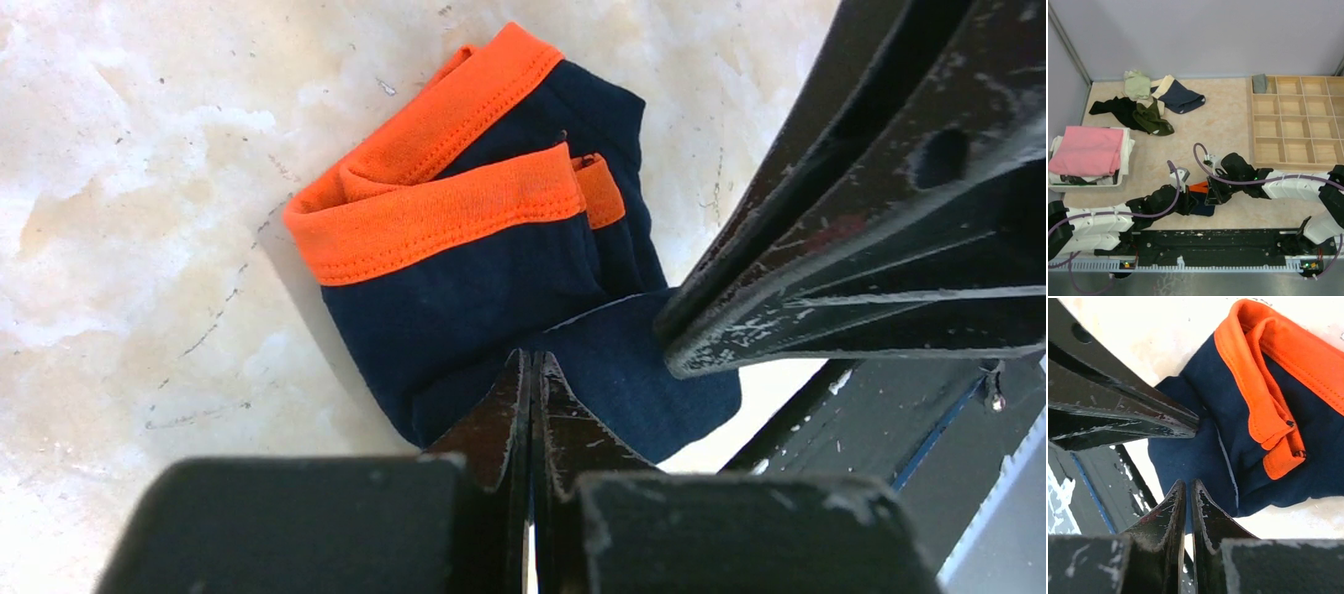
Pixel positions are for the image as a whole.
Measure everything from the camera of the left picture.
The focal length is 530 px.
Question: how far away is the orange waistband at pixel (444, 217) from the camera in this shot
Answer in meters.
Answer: 0.136 m

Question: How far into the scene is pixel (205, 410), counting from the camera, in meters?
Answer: 0.134 m

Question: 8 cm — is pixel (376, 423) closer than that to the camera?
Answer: no

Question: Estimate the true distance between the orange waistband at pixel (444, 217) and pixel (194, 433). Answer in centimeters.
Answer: 8.3 cm

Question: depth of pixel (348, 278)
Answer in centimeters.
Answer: 13.0 cm

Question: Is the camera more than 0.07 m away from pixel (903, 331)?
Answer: yes

